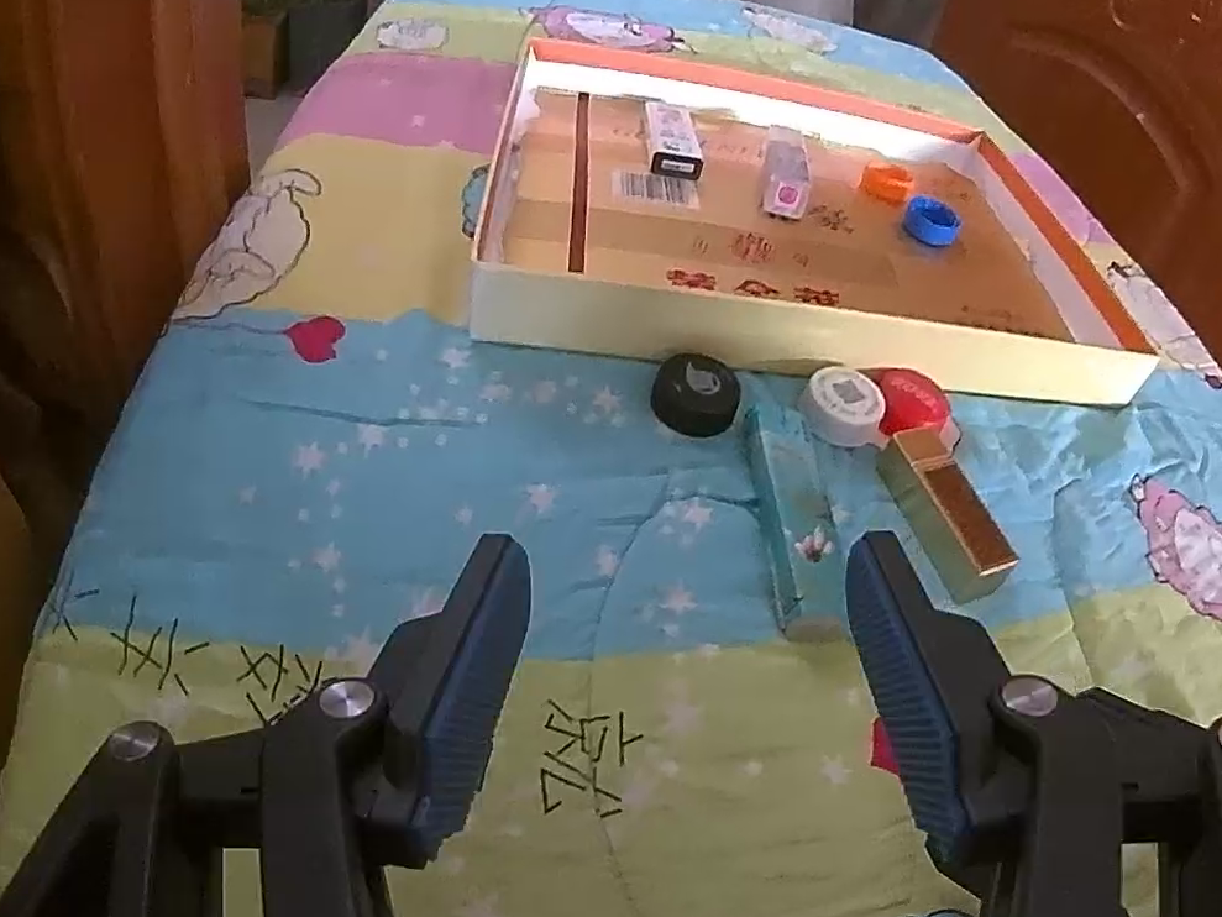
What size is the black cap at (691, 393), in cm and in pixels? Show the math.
True size ~ 3.0 cm
Edge pixels: (653, 381), (738, 409)
Size in pixels = sqrt((738 - 653)**2 + (409 - 381)**2) = 89 px
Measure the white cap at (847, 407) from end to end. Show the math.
True size ~ 3.0 cm
Edge pixels: (801, 400), (883, 413)
Size in pixels = sqrt((883 - 801)**2 + (413 - 400)**2) = 83 px
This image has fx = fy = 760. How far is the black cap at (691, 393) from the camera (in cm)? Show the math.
Distance from the camera = focal length * true size / size in pixels = 760 * 3.0 / 89 = 25.6 cm
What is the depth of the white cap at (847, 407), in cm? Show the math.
Distance from the camera = focal length * true size / size in pixels = 760 * 3.0 / 83 = 27.5 cm
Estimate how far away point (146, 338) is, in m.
0.225
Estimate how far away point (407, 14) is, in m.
0.499
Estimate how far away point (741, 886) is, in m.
0.145
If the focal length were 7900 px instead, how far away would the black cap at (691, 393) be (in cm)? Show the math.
Distance from the camera = focal length * true size / size in pixels = 7900 * 3.0 / 89 = 266.3 cm
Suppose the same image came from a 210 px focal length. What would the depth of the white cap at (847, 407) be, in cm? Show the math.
Distance from the camera = focal length * true size / size in pixels = 210 * 3.0 / 83 = 7.6 cm
